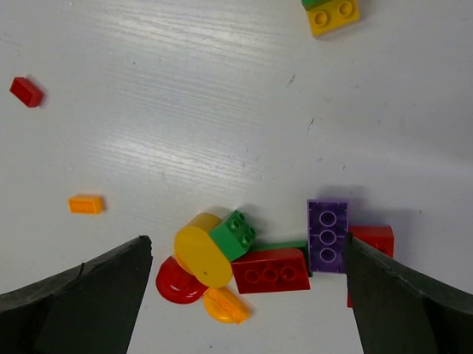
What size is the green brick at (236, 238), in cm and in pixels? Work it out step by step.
Physical size ~ 3.2 cm
Edges: (223, 222), (247, 251)
Size in the image = sqrt((247 - 223)**2 + (251 - 222)**2) = 38 px
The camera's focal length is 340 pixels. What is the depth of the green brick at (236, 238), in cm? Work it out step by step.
Distance from the camera = focal length * physical size / size in the image = 340 * 3.2 / 38 = 28.6 cm
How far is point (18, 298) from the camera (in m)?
0.082
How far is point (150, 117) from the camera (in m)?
0.294
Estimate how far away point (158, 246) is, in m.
0.341
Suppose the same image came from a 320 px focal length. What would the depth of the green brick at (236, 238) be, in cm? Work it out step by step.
Distance from the camera = focal length * physical size / size in the image = 320 * 3.2 / 38 = 26.9 cm
